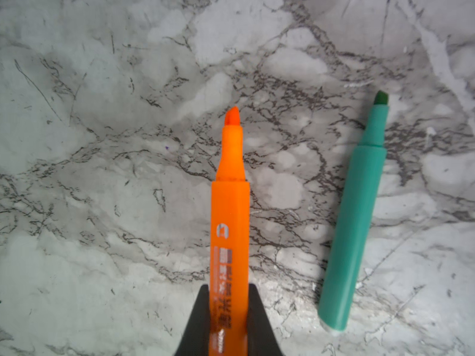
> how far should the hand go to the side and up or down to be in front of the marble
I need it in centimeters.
10.4 centimetres to the left / 3.8 centimetres up
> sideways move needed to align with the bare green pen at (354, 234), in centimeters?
6.7 centimetres to the right
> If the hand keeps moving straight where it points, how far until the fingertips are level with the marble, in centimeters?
around 8.0 centimetres
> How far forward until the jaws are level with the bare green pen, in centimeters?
around 1.8 centimetres
